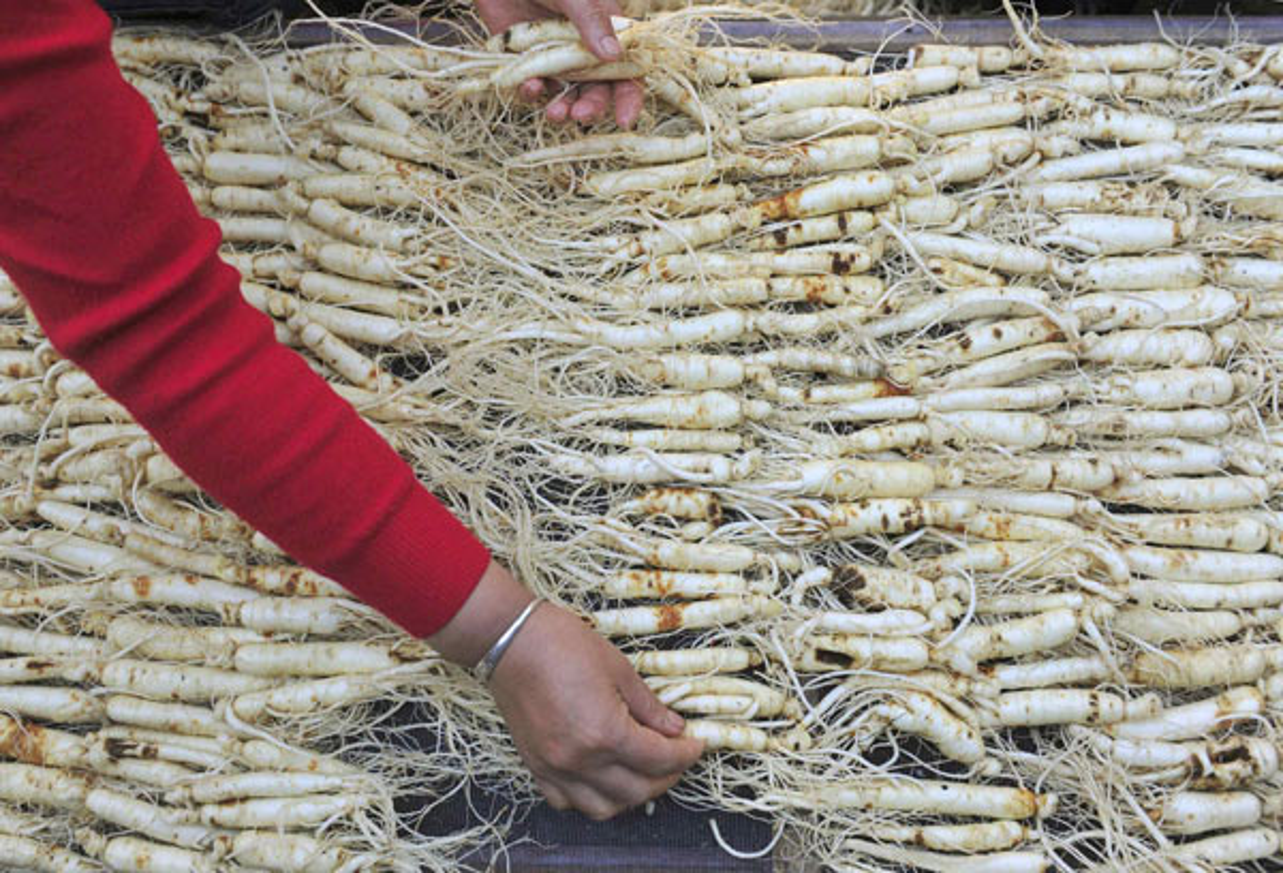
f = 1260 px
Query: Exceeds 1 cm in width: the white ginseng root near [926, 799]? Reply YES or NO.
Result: YES
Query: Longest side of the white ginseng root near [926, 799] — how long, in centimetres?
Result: It's about 18.5 cm long.
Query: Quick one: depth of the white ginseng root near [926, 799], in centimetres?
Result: Around 81.0 cm.
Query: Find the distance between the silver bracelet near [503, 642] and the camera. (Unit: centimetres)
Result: 70.7 cm or so.
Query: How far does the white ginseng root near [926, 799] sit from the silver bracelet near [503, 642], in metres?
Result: roughly 0.305 m
